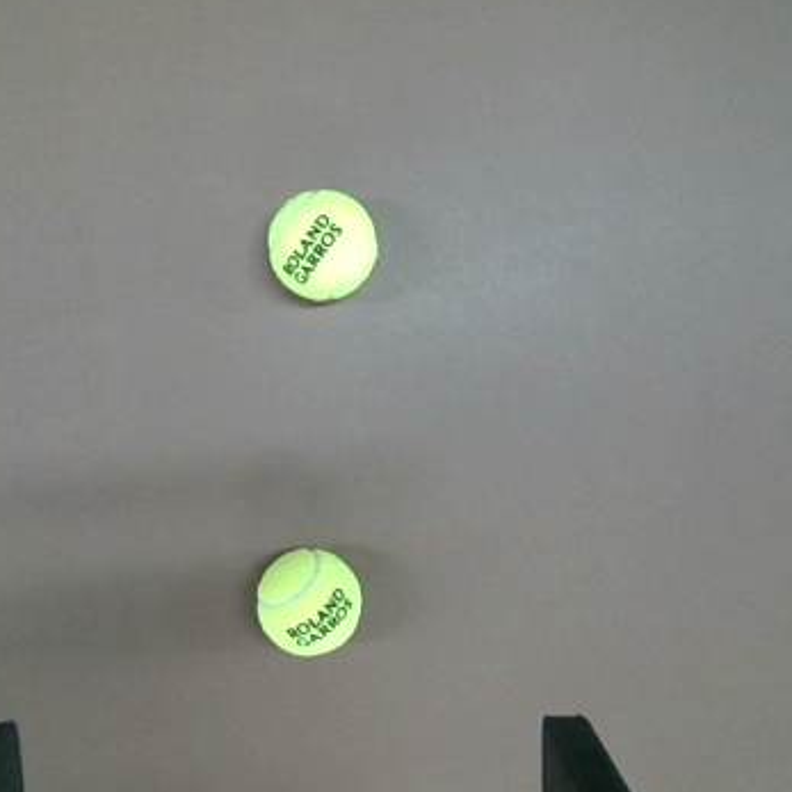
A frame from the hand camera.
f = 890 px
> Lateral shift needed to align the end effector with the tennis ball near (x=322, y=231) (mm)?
right by 4 millimetres
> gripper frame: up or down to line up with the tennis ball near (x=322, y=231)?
up
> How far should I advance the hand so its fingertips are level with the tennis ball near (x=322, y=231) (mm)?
around 377 millimetres
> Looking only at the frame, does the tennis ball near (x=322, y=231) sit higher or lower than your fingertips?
higher
